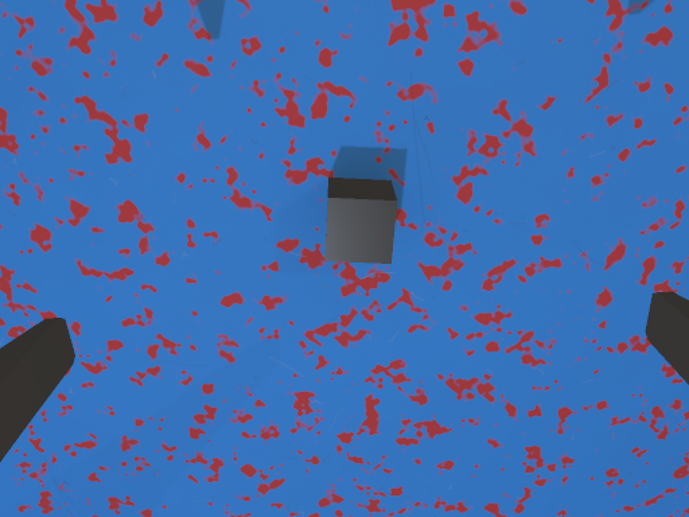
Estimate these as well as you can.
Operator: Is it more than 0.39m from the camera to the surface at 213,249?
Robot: Nope.
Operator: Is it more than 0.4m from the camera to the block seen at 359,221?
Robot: Nope.
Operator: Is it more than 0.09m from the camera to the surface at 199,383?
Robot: Yep.
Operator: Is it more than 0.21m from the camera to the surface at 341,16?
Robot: Nope.
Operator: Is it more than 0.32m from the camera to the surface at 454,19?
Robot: Nope.
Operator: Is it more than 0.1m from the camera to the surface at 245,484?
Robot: Yep.
